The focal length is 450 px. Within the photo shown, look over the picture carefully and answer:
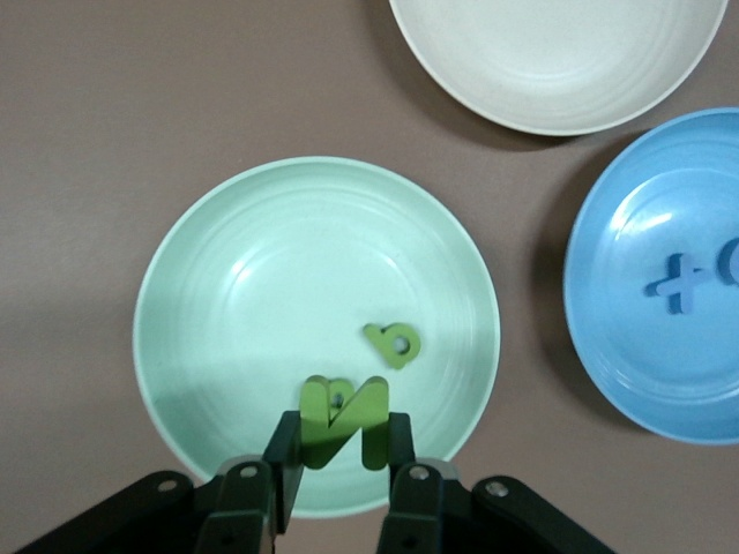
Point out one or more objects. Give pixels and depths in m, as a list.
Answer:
- green letter [393,342]: 0.264 m

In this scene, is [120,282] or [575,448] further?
[575,448]

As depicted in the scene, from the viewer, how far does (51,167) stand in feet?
0.828

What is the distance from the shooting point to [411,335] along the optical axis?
10.22 inches

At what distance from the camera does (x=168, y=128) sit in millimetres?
256

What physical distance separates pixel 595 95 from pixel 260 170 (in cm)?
19.7

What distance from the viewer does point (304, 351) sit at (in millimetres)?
265

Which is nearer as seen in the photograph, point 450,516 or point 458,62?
point 450,516

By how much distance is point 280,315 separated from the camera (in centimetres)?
26.2

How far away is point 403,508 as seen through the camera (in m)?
0.098

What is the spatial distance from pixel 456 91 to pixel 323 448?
0.197 metres

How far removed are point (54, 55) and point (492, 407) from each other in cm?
32.8

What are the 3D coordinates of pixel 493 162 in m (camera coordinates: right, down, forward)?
(0.073, -0.072, 0.270)

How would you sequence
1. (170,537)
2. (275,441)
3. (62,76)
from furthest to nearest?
(62,76) > (275,441) > (170,537)

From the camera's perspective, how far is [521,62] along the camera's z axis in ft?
0.861

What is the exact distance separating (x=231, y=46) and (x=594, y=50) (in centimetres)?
21.3

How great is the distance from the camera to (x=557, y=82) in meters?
0.263

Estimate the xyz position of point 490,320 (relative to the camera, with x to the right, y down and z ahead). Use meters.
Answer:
(0.065, 0.021, 0.250)
